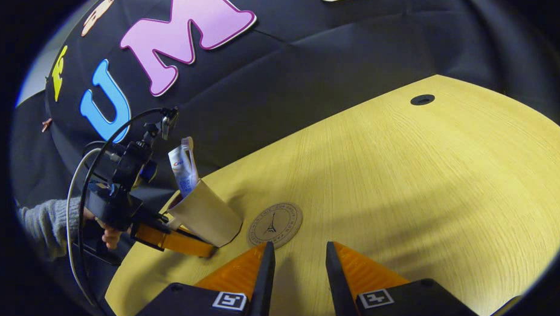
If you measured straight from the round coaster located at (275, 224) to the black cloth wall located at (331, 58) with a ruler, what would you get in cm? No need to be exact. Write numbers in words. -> forty-two centimetres
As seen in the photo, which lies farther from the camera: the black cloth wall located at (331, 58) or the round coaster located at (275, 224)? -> the black cloth wall
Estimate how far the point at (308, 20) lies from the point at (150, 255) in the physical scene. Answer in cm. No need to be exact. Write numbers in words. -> seventy-seven centimetres
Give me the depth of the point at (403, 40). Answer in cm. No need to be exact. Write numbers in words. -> thirty-three centimetres
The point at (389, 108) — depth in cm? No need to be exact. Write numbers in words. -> thirty-six centimetres
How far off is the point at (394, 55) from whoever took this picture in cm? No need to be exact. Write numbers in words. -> thirty-six centimetres
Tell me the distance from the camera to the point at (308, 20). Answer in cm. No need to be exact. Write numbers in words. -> thirty-three centimetres
